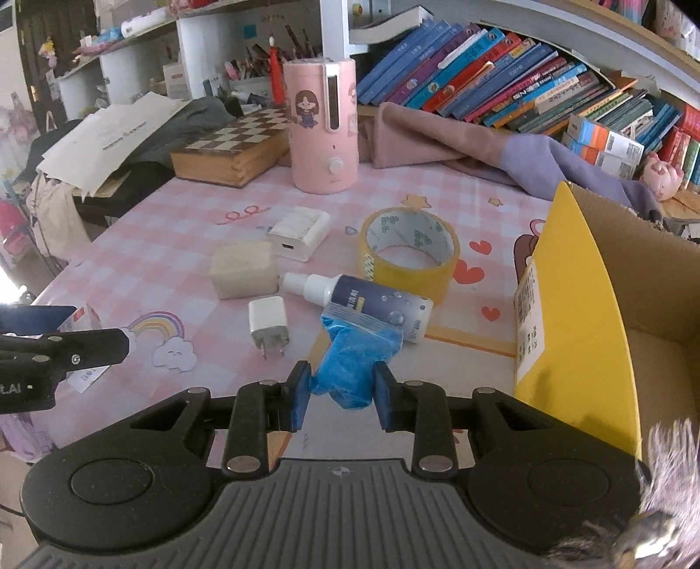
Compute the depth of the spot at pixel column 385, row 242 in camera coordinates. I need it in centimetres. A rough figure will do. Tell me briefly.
Approximately 31 cm.
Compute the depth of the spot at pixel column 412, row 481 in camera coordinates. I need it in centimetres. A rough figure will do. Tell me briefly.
Approximately 5 cm.
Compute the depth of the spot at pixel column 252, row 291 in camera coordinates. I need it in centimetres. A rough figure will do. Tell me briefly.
Approximately 27 cm.
